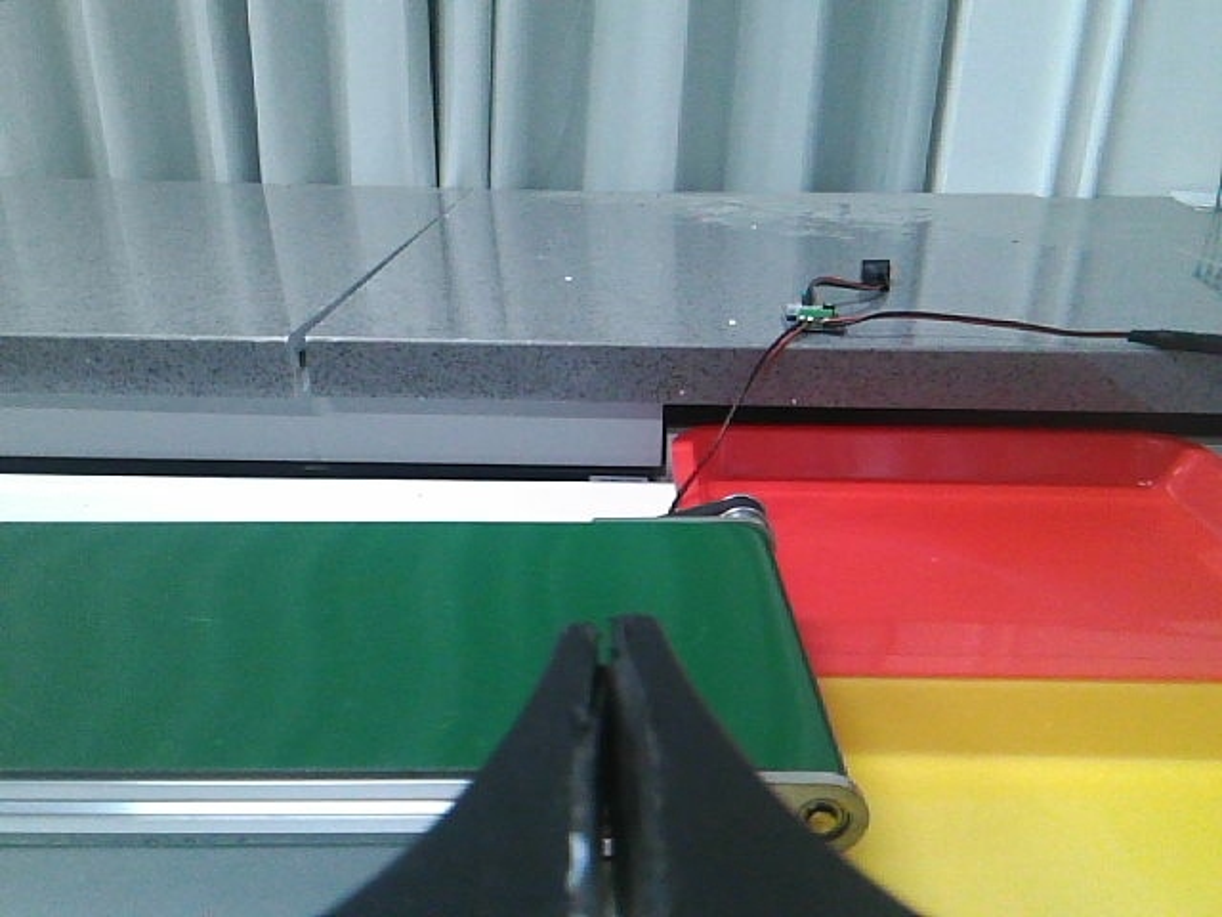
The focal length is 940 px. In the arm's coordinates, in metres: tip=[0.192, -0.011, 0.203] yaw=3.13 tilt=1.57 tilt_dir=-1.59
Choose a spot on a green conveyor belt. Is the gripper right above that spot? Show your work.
Green conveyor belt: at (365, 640)
Spot straight below the gripper: below the picture
Error right in the picture: about -0.091 m
Error up in the picture: about 0.186 m
Picture right, in the arm's axes = (cos(yaw), sin(yaw)) = (cos(3.13), sin(3.13)) = (-1.000, 0.012)
Picture up, in the arm's axes = (-sin(yaw), cos(yaw)) = (-0.012, -1.000)
Move = error right * picture right + error up * picture up = -0.091 * (-1.000, 0.012) + 0.186 * (-0.012, -1.000) = (0.089, -0.187) m
Target = tip + move = (0.192, -0.011) + (0.089, -0.187) = (0.281, -0.198) m
Distance to move = sqrt(0.089^2 + (-0.187)^2) = 0.207 m
Lined up (within 0.02 m)? 0.207 >= 0.02, so no
